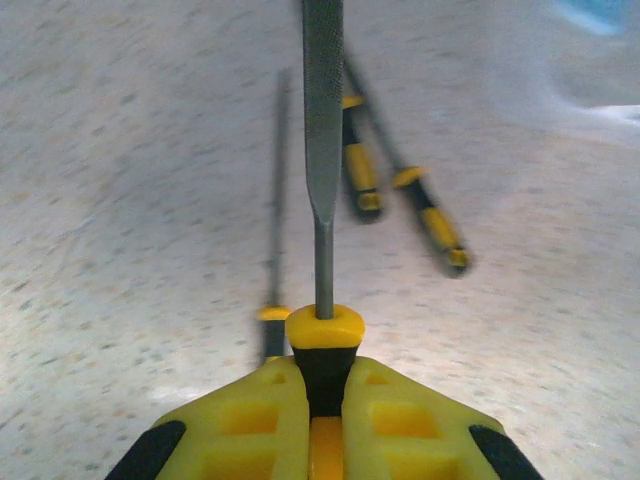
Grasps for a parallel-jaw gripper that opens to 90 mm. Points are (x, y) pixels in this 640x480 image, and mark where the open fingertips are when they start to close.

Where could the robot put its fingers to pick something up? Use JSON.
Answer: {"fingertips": [[399, 241], [454, 204]]}

